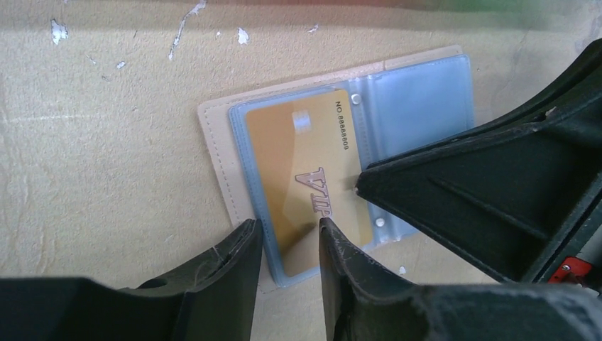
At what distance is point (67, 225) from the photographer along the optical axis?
12.5cm

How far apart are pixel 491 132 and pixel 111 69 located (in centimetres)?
15.9

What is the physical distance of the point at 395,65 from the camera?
6.82 inches

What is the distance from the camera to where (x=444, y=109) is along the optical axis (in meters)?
0.185

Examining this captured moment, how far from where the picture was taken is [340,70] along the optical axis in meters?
0.161

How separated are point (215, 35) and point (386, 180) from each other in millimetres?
103

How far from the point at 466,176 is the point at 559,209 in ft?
0.109

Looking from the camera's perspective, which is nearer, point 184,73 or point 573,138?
point 573,138

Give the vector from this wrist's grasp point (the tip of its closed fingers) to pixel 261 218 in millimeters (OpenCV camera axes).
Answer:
(-15, -2, 6)

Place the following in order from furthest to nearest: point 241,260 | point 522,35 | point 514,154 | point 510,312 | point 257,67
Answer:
1. point 522,35
2. point 257,67
3. point 514,154
4. point 241,260
5. point 510,312

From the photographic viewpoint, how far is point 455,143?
12.9cm

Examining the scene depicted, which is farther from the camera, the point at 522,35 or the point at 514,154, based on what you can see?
the point at 522,35

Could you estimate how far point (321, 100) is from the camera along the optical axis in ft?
0.522

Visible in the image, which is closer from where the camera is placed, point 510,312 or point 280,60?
point 510,312

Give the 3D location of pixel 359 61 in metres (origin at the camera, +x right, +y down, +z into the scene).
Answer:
(0.029, -0.060, 0.165)

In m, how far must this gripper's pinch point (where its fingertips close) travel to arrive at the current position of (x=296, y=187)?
0.021

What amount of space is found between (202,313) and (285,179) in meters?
0.103

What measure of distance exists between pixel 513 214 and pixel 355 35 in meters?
0.114

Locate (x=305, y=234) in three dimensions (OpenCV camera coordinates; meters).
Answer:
(0.000, 0.033, 0.165)

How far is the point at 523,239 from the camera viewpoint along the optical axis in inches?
4.74

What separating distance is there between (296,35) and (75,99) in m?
0.100

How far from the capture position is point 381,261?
18.7 cm

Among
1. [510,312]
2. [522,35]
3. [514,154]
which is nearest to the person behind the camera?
[510,312]

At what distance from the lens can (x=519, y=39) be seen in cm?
20.7

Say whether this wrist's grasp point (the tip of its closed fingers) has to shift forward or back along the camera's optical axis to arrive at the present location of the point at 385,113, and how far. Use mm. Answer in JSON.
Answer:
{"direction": "forward", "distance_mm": 24}

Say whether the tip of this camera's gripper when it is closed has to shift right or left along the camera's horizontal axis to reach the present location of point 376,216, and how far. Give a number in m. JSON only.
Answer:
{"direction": "right", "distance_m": 0.050}

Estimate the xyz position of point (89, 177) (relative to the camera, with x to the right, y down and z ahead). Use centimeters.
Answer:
(-9.0, 0.2, 12.5)
